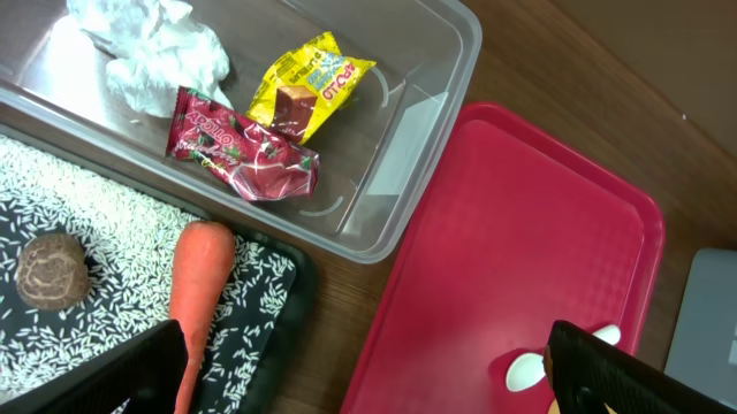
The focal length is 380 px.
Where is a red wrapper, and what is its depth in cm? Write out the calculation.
Location: (267, 167)
Opposite edges: (173, 120), (311, 192)
Size in pixels = √((311 − 173)² + (192 − 120)²) = 156 px
Real size ≈ 10.5 cm
Depth = focal length × real size / size in pixels = 380 × 10.5 / 156 = 25.6 cm
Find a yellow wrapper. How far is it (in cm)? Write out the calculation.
Location: (313, 76)
Opposite edges: (271, 128), (338, 46)
Size in pixels = √((338 − 271)² + (128 − 46)²) = 106 px
Real size ≈ 8.3 cm
Depth = focal length × real size / size in pixels = 380 × 8.3 / 106 = 29.8 cm
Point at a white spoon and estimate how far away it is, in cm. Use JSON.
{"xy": [525, 373], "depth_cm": 35.7}
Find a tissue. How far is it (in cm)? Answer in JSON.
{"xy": [165, 46], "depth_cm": 24.5}
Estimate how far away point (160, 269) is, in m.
0.27
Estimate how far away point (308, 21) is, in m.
0.31
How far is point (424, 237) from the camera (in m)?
0.34
